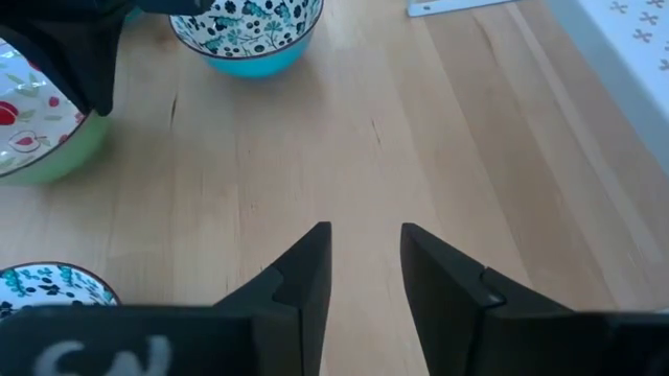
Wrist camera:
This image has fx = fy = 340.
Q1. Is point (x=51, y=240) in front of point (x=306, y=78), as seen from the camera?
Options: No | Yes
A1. Yes

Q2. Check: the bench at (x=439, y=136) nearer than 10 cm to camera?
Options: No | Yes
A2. No

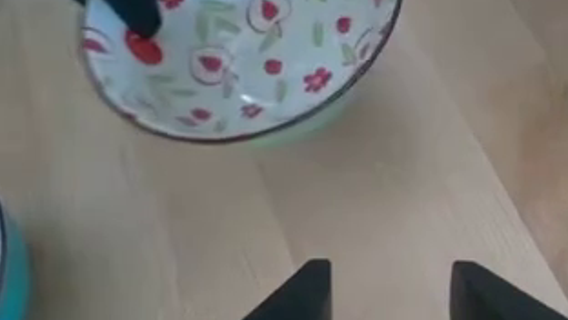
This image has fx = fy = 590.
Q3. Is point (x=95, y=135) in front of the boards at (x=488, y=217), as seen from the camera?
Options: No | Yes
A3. No

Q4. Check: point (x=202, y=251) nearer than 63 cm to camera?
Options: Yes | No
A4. Yes

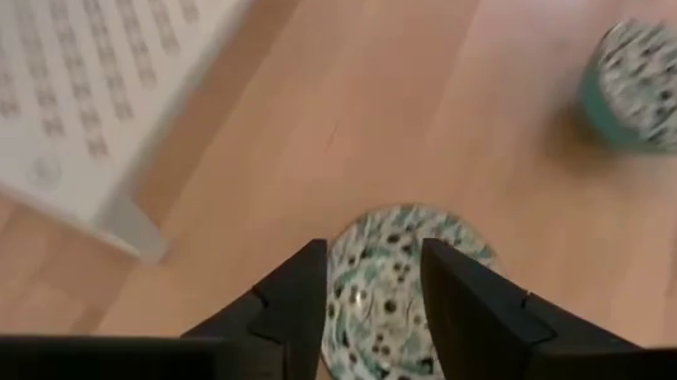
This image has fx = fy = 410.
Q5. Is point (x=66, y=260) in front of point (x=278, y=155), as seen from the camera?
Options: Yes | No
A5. Yes

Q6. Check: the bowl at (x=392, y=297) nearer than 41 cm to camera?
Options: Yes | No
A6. Yes

